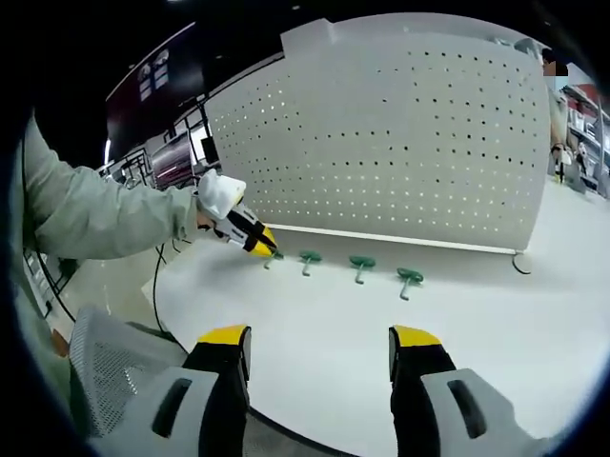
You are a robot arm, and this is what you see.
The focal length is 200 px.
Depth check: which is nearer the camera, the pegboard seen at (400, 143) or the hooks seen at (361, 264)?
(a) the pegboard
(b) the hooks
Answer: a
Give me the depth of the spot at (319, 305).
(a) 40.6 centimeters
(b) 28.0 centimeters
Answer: b
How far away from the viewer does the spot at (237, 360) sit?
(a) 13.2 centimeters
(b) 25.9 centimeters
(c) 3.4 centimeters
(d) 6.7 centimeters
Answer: d
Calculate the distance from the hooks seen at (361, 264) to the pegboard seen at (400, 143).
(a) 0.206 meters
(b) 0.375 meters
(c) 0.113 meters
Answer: a
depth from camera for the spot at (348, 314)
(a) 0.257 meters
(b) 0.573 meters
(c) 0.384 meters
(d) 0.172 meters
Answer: a
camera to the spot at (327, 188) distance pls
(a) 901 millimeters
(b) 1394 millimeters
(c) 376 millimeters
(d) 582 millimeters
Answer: c
